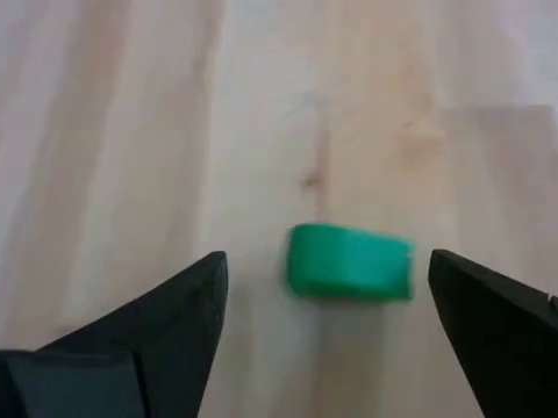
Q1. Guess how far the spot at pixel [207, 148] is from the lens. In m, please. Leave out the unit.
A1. 0.149

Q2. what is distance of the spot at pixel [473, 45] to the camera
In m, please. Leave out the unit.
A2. 0.154

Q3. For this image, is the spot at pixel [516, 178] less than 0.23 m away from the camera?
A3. Yes

